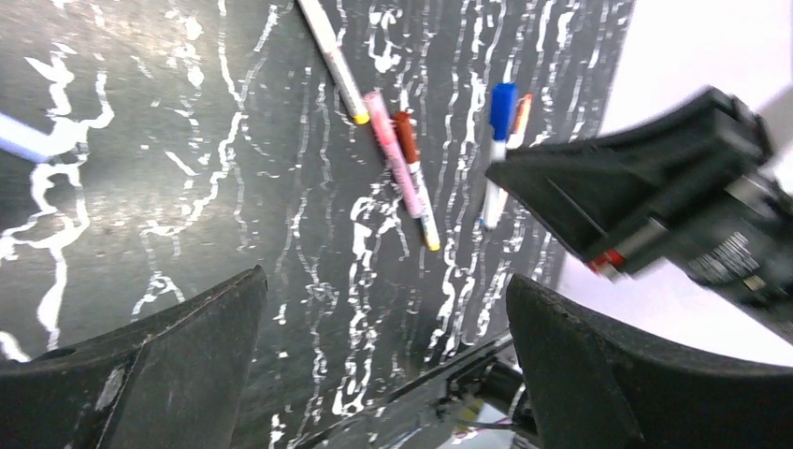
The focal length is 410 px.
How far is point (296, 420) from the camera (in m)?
0.331
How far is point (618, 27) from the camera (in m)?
0.605
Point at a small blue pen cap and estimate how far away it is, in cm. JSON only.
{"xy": [505, 93], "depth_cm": 22.7}
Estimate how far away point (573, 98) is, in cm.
55.6
